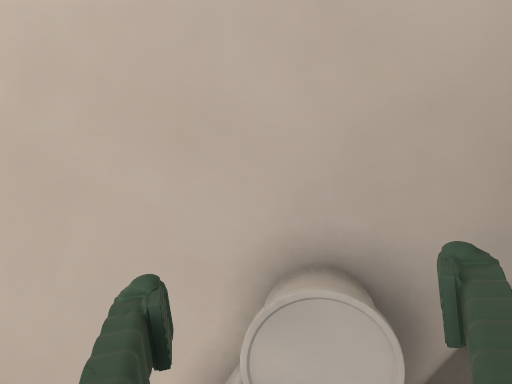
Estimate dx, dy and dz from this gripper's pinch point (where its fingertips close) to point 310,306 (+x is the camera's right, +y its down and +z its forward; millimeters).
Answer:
(14, 24, 62)

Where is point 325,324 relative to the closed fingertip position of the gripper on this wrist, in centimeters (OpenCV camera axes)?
(2.4, 3.6, 6.2)

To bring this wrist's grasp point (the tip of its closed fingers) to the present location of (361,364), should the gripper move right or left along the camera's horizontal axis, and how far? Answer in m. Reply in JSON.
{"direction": "right", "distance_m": 0.049}

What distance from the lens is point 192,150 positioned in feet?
1.206

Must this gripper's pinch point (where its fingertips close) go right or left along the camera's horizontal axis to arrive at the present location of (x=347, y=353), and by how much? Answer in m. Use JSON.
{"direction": "right", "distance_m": 0.040}

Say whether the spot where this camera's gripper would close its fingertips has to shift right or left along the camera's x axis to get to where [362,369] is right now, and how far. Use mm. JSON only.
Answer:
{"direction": "right", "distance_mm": 50}

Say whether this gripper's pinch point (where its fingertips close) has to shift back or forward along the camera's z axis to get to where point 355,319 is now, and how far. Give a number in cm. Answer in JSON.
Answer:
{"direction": "forward", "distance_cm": 5.9}

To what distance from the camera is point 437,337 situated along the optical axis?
1.169 ft

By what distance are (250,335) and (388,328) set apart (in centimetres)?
9.5

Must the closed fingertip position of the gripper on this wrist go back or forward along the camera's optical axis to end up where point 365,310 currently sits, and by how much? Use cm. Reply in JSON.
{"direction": "forward", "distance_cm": 5.5}

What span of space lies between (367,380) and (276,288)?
0.326ft

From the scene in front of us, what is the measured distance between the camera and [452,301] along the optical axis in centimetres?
17.7

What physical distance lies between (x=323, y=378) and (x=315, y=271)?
8.5cm

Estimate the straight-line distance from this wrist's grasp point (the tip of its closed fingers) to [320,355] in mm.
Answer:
90

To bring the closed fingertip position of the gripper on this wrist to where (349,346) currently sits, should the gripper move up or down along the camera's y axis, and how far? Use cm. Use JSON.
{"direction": "down", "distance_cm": 5.1}

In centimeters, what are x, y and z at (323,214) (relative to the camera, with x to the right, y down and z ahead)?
(5.8, 1.9, 35.8)

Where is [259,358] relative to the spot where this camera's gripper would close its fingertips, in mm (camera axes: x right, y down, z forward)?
(-21, 64, 72)

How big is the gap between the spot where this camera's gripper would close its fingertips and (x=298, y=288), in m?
0.070

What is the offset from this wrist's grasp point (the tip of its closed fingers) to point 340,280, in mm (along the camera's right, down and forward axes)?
(43, 15, 104)

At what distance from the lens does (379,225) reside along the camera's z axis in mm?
353
